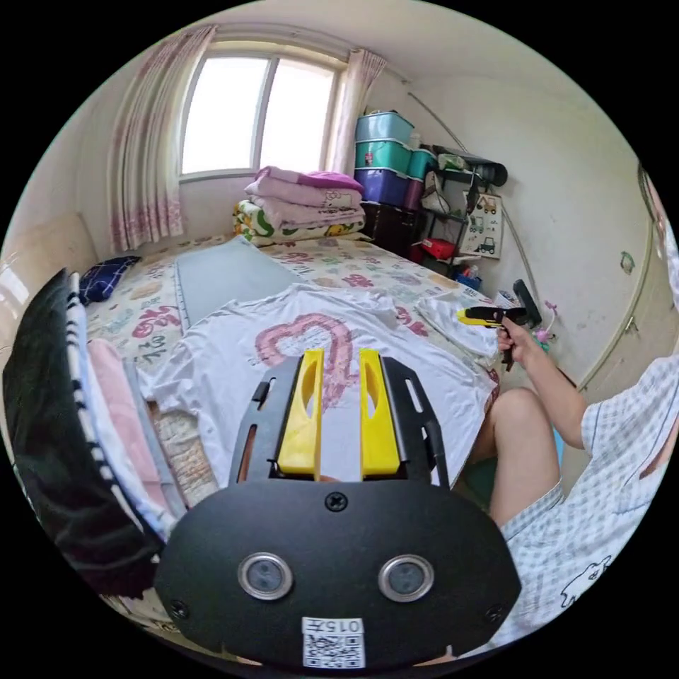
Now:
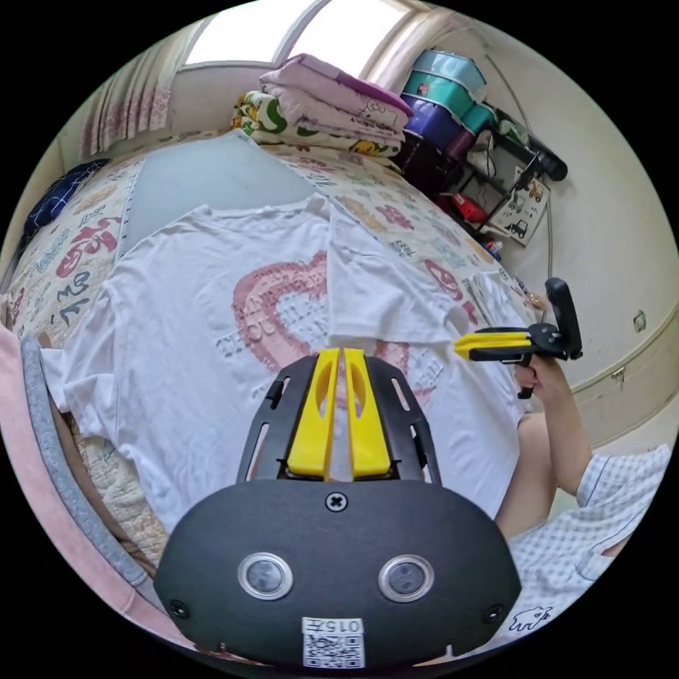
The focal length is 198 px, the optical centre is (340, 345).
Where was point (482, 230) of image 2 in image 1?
[454, 262]
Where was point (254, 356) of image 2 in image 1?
[266, 364]
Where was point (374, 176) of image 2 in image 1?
[345, 252]
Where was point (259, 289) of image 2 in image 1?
[267, 337]
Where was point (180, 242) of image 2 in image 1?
[224, 320]
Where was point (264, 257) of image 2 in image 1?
[269, 323]
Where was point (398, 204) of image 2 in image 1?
[362, 270]
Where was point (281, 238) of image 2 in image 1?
[278, 312]
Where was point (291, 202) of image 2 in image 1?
[283, 290]
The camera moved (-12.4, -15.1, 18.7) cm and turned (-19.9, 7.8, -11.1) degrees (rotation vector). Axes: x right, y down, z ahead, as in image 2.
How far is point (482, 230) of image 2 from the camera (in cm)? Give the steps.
Match in image 1: (454, 262)
Lens distortion: too large to triangulate
Depth ≈ 132.0 cm
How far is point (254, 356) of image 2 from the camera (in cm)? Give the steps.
Match in image 1: (266, 364)
Lens distortion: small
Without the rotation = (266, 364) rotated by (19.9, -7.8, 11.1) degrees = (234, 274)
Shift in y = 274 − 356 = -82 px
Pixels from centre = 274 − 345 = -71 px
Depth = (focal length × move down − pixels from centre × move ahead) / shift = (198 × (-15.1) − (-71) × 18.7) / (-82) = (-2989.8 − (-1327.7)) / (-82) = -1662.1 / (-82) = 20.3 cm
